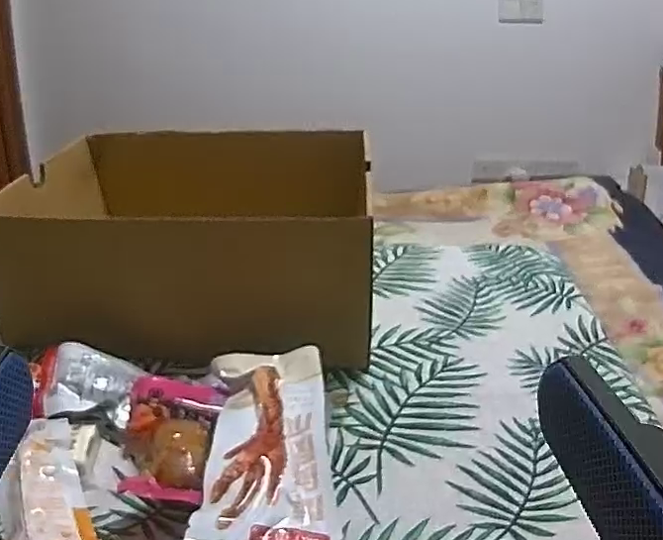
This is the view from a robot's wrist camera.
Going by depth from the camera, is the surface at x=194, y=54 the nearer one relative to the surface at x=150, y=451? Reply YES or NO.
NO
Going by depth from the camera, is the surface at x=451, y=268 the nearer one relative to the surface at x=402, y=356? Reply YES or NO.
NO
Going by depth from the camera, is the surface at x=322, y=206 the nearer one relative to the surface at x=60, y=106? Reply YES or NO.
YES
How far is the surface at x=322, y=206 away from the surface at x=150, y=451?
It comes to 35.2 cm.
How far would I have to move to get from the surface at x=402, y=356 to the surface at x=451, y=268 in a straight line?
Roughly 16.0 cm.
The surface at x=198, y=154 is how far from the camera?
The camera is 61.3 cm from the surface at x=198, y=154.
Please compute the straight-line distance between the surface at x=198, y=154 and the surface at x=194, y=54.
roughly 167.3 cm
